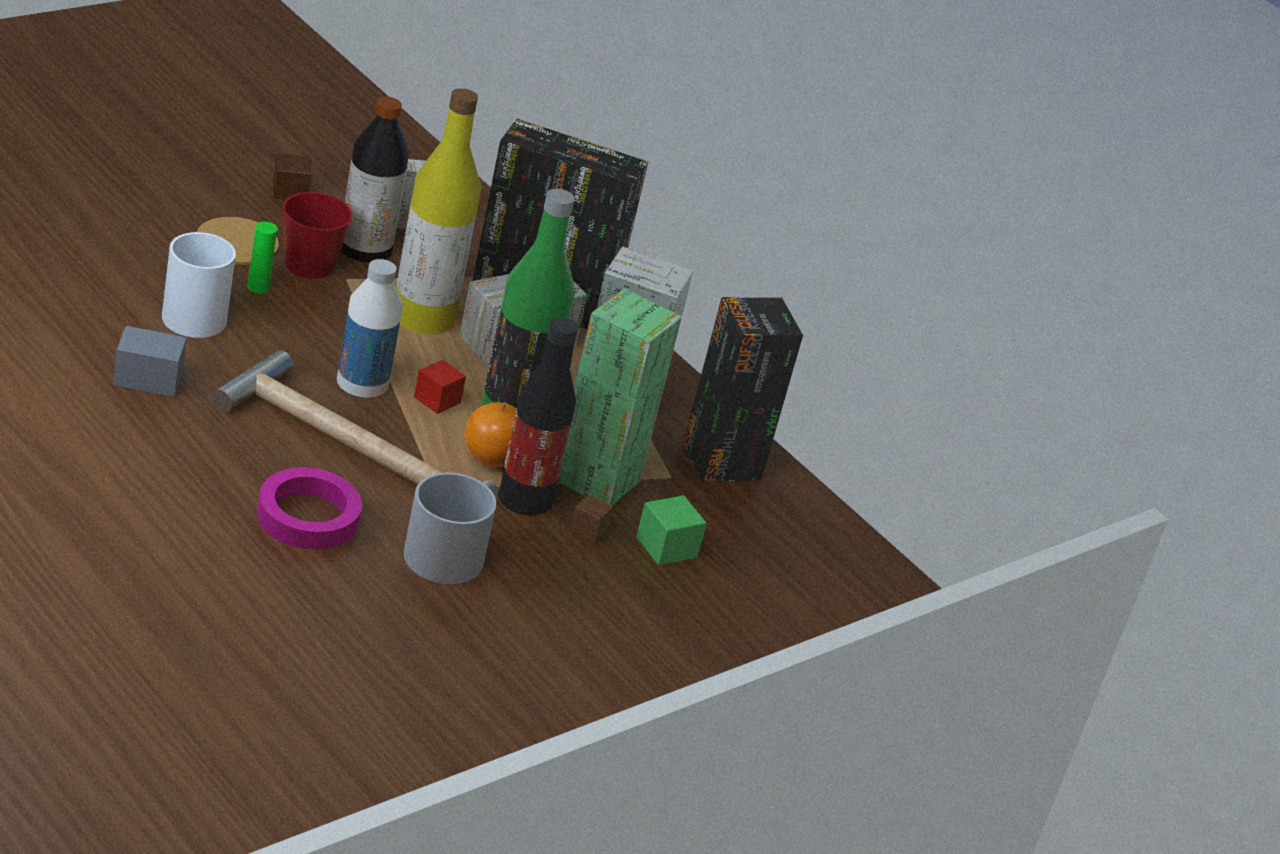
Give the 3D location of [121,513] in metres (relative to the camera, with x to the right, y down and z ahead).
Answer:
(-0.534, 0.089, 2.702)

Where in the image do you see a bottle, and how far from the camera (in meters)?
(440, 225), 2.988 meters

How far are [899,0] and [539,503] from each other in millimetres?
3277

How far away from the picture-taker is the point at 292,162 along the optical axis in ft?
10.64

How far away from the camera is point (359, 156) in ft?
10.16

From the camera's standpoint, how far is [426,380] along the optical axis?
9.660 feet

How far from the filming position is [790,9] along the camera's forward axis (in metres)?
5.71

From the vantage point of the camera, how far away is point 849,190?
5.12 metres

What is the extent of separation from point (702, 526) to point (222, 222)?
764 mm

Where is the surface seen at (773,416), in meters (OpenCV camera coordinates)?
(0.149, -0.012, 2.920)

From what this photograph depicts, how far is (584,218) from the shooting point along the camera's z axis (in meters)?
3.07

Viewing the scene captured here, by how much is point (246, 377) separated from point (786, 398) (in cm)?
174.2

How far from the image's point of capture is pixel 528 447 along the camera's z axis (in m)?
2.79

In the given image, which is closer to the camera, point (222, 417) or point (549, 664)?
point (549, 664)

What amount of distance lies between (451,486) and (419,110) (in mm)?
2395

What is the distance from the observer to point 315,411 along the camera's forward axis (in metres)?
2.87

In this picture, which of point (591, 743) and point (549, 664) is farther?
point (549, 664)

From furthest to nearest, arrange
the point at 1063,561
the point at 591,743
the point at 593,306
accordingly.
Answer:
the point at 593,306 > the point at 1063,561 > the point at 591,743
